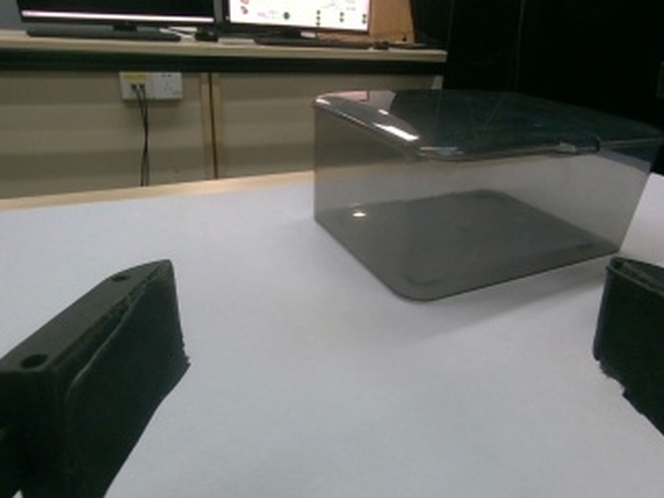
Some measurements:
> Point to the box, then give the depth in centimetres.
column 482, row 187, 26.7 cm
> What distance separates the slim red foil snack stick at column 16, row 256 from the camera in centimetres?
Slim red foil snack stick not visible.
